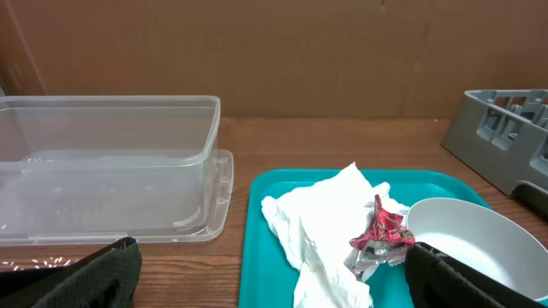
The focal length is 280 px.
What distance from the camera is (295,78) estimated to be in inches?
22.56

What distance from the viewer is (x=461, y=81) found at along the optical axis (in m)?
0.591

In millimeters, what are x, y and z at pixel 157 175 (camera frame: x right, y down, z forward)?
(-112, 20, 262)

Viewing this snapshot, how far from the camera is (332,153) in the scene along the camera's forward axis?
48.1 cm

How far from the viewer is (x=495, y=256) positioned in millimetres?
282

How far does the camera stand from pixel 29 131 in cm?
40.6

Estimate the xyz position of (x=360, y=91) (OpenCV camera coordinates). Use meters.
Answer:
(0.182, -0.136, 0.592)

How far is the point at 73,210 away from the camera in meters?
0.282

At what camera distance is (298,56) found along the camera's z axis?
550 mm

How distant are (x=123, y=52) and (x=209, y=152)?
398mm

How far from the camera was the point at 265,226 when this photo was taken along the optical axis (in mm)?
322

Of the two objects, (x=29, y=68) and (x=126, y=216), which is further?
(x=29, y=68)

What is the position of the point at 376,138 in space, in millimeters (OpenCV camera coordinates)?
(196, -33, 540)

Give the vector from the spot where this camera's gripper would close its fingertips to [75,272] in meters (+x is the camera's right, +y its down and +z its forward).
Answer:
(-0.047, -0.005, -0.029)

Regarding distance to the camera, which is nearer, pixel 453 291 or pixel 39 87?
pixel 453 291

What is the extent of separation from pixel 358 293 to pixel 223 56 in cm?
47.9

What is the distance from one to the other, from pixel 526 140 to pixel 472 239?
0.182 meters

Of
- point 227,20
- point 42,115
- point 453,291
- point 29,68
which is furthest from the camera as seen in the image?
point 29,68

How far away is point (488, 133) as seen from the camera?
1.409 feet

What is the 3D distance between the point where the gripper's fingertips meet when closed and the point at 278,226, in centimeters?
21.9

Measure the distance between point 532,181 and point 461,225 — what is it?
0.157 m

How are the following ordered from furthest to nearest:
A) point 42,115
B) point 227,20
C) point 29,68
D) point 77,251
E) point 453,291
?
point 29,68 > point 227,20 > point 42,115 > point 77,251 > point 453,291

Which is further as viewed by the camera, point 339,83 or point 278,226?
point 339,83

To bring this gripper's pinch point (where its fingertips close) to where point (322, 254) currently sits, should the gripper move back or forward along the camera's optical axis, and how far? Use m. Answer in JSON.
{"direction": "forward", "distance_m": 0.149}

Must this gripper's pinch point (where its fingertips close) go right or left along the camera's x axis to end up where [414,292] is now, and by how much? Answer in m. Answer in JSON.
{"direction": "right", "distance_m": 0.046}

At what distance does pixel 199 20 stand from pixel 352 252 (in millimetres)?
472

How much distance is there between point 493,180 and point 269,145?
35.6 centimetres
